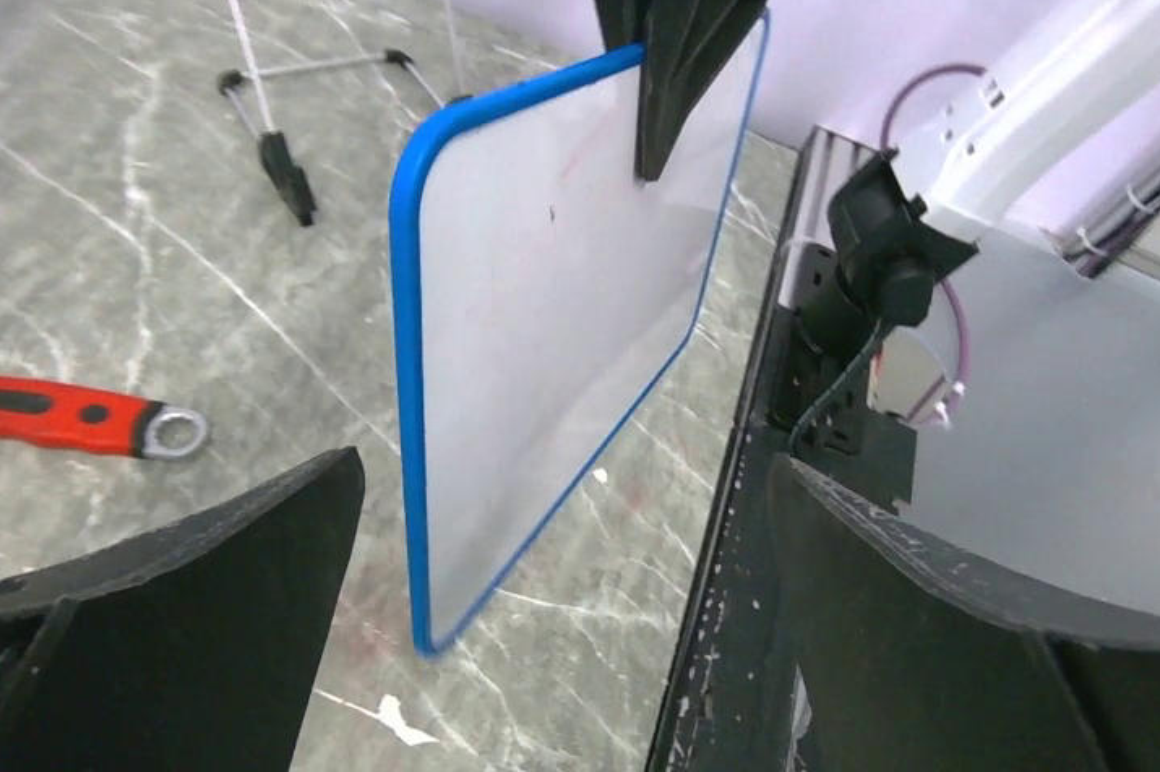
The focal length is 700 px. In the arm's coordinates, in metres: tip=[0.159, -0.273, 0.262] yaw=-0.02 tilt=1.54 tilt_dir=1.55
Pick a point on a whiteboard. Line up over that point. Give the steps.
Whiteboard: pixel (550, 253)
Where the gripper would land: (466, 719)
Gap right in the picture ≈ -0.003 m
Gap up in the picture ≈ 0.098 m
Picture right, in the arm's axes = (cos(yaw), sin(yaw)) = (cos(-0.02), sin(-0.02)) = (1.000, -0.020)
Picture up, in the arm's axes = (-sin(yaw), cos(yaw)) = (0.020, 1.000)
Move = gap right × picture right + gap up × picture up = -0.003 × (1.000, -0.020) + 0.098 × (0.020, 1.000) = (-0.001, 0.098) m
Target = tip + move = (0.159, -0.273) + (-0.001, 0.098) = (0.158, -0.175) m
Distance to move = √((-0.001)² + 0.098²) = 0.098 m
Lined up already (within 0.02 m)? 0.098 ≥ 0.02, so no
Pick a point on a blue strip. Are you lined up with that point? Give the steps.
Blue strip: pixel (497, 106)
Where the gripper would land: (466, 719)
Gap right in the picture ≈ -0.026 m (as if seen from straight overhead; perspective puts the point's pixel right of the landing spot)
Gap up in the picture ≈ 0.084 m
Picture right, in the arm's axes = (cos(yaw), sin(yaw)) = (cos(-0.02), sin(-0.02)) = (1.000, -0.020)
Picture up, in the arm's axes = (-sin(yaw), cos(yaw)) = (0.020, 1.000)
Move = gap right × picture right + gap up × picture up = -0.026 × (1.000, -0.020) + 0.084 × (0.020, 1.000) = (-0.024, 0.085) m
Target = tip + move = (0.159, -0.273) + (-0.024, 0.085) = (0.135, -0.188) m
Distance to move = √((-0.024)² + 0.085²) = 0.088 m
Lined up (within 0.02 m)? 0.088 ≥ 0.02, so no
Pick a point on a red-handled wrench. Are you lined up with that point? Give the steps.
Red-handled wrench: pixel (62, 416)
Where the gripper would land: (466, 719)
Gap right in the picture ≈ -0.229 m
Gap up in the picture ≈ 0.125 m
Picture right, in the arm's axes = (cos(yaw), sin(yaw)) = (cos(-0.02), sin(-0.02)) = (1.000, -0.020)
Picture up, in the arm's axes = (-sin(yaw), cos(yaw)) = (0.020, 1.000)
Move = gap right × picture right + gap up × picture up = -0.229 × (1.000, -0.020) + 0.125 × (0.020, 1.000) = (-0.227, 0.130) m
Target = tip + move = (0.159, -0.273) + (-0.227, 0.130) = (-0.068, -0.143) m
Distance to move = √((-0.227)² + 0.130²) = 0.262 m
Lined up (within 0.02 m)? 0.262 ≥ 0.02, so no
